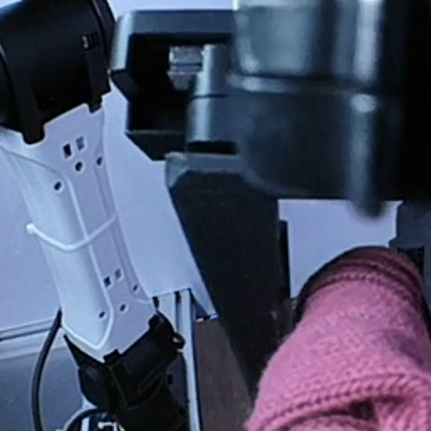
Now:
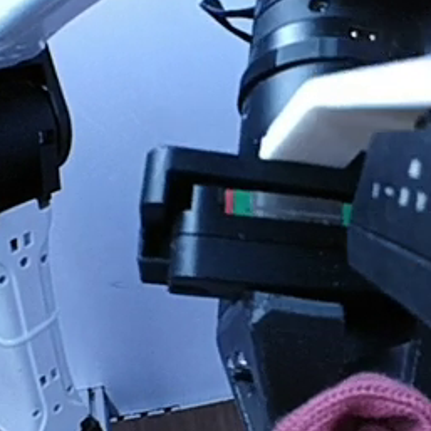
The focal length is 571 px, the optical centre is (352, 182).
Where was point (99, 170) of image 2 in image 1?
hidden
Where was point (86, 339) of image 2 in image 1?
[169, 243]
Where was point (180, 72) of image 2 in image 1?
out of view
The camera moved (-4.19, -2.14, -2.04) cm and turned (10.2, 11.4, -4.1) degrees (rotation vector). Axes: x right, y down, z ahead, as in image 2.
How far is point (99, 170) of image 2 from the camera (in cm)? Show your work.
Same point in image 1: hidden, so can't triangulate
Depth by eye ≈ 57.0 cm
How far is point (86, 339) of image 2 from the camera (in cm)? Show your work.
Same point in image 1: (169, 243)
Lens distortion: too large to triangulate
Depth by eye ≈ 61.2 cm
